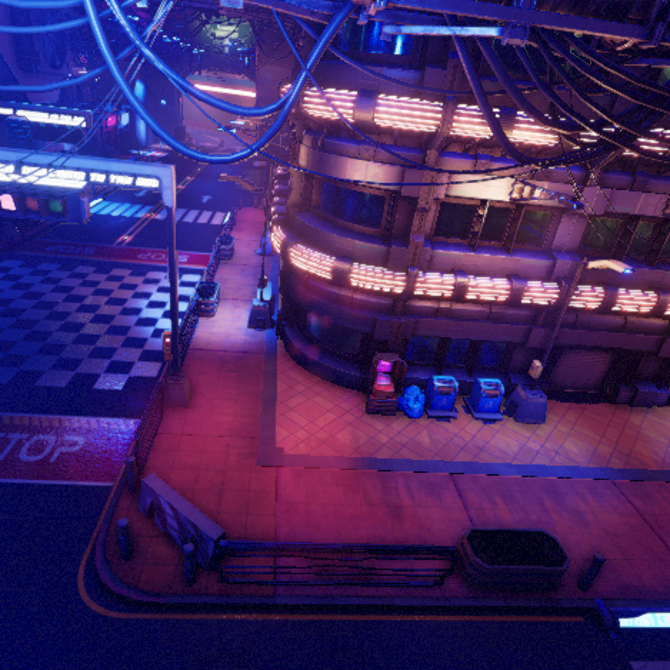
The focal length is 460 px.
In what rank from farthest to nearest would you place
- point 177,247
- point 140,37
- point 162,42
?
1. point 162,42
2. point 177,247
3. point 140,37

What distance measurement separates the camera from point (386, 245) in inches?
557

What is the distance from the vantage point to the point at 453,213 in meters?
14.6

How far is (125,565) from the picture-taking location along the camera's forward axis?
9521mm

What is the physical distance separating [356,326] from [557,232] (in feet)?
23.3

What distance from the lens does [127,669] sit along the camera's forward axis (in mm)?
8040

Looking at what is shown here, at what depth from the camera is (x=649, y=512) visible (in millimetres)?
13199

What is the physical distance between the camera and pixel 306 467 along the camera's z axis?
42.0 feet

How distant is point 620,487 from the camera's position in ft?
45.7

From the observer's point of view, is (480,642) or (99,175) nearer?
(480,642)

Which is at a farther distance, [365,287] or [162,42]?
[162,42]

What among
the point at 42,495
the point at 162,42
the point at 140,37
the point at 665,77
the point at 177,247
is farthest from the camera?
the point at 162,42

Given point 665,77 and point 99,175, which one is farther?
point 665,77

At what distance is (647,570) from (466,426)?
5.80 m

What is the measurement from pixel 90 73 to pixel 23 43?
18792 mm

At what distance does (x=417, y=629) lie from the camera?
9.50 metres

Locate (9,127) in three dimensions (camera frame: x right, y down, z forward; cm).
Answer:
(-2899, -1842, 3912)

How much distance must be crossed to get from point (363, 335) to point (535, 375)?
5848 mm

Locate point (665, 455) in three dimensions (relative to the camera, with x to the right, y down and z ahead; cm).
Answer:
(1084, 395, 1566)

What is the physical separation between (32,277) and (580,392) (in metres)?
25.2

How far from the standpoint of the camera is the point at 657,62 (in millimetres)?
9846

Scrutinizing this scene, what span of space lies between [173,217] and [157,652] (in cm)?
970

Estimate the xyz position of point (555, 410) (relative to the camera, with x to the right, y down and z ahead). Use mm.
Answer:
(7985, 2758, 17126)
